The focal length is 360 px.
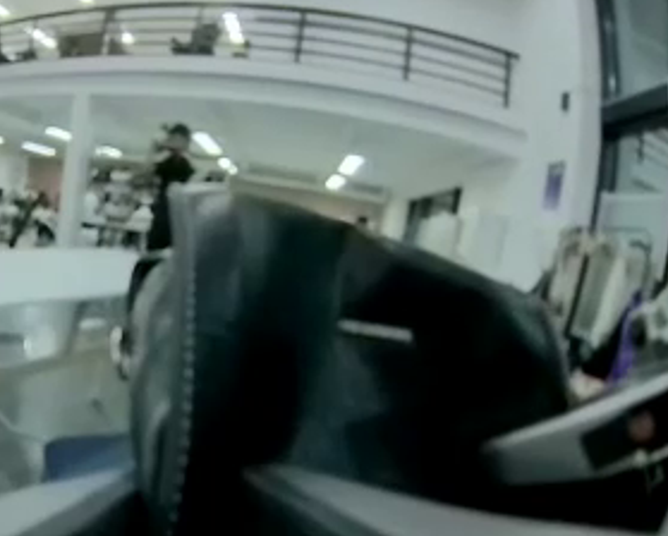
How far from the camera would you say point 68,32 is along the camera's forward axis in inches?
138.73

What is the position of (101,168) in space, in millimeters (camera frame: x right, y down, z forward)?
(-2868, -1369, 3906)

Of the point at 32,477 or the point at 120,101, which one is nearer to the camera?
the point at 32,477

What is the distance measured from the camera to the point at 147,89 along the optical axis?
3592mm

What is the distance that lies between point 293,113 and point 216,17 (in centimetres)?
155.3

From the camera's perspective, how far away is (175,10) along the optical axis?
3.778 m

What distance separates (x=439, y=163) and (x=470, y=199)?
26.76 inches

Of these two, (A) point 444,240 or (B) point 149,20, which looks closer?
(B) point 149,20

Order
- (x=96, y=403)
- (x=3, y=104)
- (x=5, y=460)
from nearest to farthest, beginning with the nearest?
(x=5, y=460) < (x=96, y=403) < (x=3, y=104)

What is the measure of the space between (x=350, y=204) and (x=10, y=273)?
6.580 metres

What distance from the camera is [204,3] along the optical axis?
3781mm

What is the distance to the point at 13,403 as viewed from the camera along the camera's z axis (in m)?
1.072

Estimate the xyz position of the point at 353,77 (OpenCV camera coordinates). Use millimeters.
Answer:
(306, -2070, 3922)

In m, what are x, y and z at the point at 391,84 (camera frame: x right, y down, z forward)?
(0.719, -1.997, 4.008)

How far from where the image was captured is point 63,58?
11.267 feet

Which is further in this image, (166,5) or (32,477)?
(166,5)

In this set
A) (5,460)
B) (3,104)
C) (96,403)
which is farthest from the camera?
(3,104)

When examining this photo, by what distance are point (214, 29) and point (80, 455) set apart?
474.6 cm

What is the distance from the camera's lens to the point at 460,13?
164.36 inches

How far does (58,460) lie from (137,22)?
513.5cm

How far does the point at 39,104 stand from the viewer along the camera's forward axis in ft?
11.591

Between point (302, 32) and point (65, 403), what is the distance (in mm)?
4427

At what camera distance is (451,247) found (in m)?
5.008
